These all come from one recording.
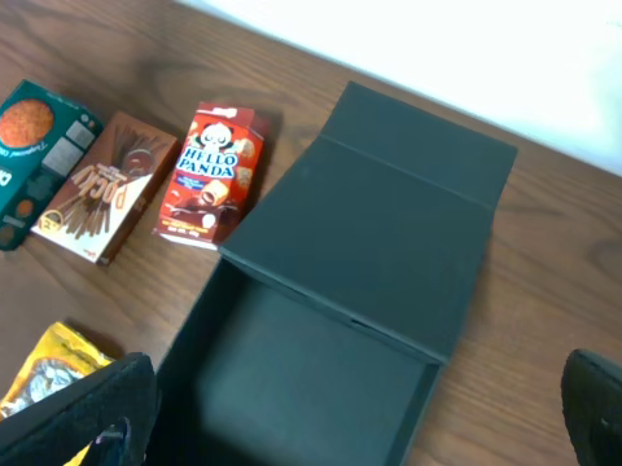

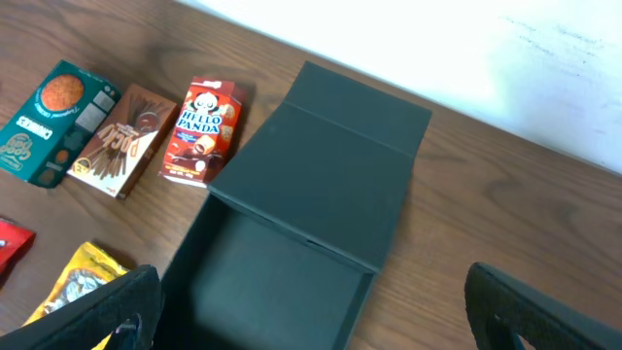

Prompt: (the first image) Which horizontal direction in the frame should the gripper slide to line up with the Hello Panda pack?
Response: left

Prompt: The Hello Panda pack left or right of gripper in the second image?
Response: left

